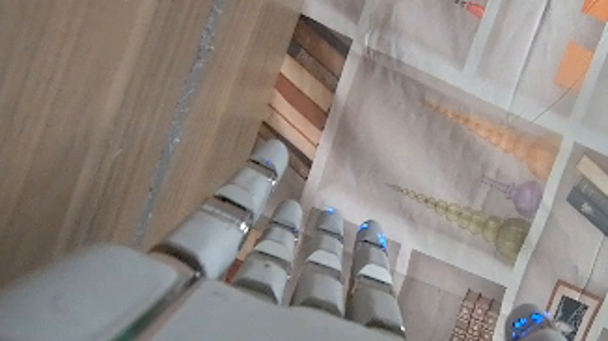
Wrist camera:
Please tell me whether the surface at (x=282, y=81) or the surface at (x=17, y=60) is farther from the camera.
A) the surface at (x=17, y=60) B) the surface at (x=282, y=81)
B) the surface at (x=282, y=81)
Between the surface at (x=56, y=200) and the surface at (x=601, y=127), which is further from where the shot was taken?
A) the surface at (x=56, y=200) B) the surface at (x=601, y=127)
B) the surface at (x=601, y=127)
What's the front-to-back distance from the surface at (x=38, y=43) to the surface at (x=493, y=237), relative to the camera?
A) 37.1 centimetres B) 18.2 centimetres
A) 37.1 centimetres
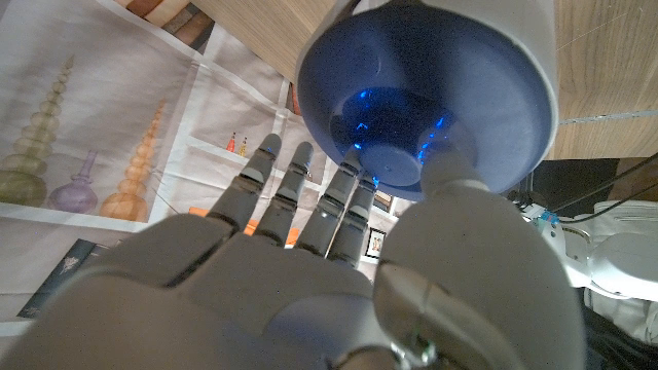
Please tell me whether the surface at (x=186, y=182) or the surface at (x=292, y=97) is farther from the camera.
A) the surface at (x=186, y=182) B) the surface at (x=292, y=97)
B) the surface at (x=292, y=97)
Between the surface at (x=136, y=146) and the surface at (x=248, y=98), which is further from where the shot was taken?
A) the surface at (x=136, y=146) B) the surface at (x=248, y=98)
B) the surface at (x=248, y=98)
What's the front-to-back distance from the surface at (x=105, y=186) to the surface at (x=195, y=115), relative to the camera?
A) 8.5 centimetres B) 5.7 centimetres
A) 8.5 centimetres
